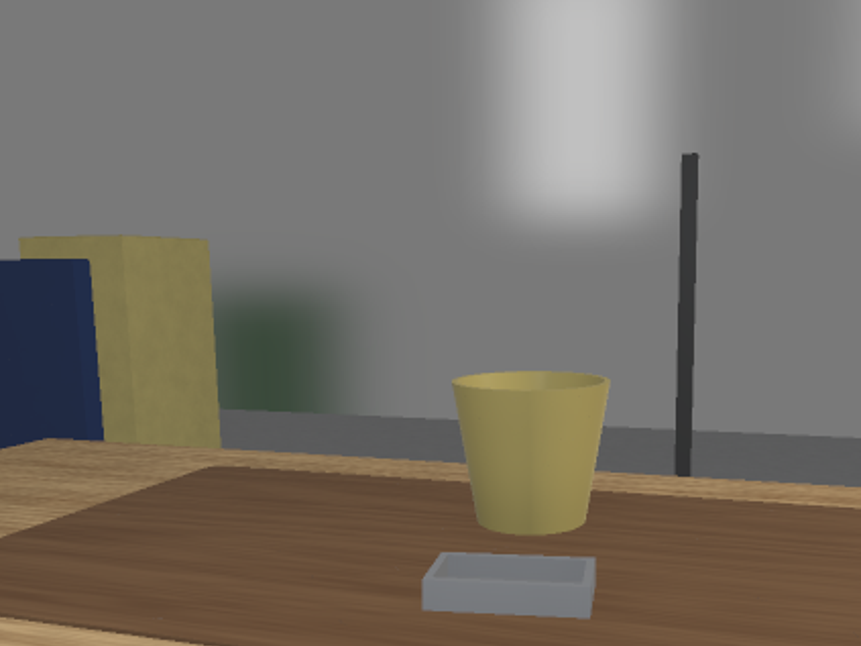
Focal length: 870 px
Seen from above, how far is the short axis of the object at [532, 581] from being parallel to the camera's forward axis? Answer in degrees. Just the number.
14
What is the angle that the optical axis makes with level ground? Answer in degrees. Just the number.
3
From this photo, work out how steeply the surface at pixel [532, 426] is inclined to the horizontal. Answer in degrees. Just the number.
81
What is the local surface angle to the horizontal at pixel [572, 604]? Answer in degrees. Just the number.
90
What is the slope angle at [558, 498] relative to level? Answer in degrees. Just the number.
80
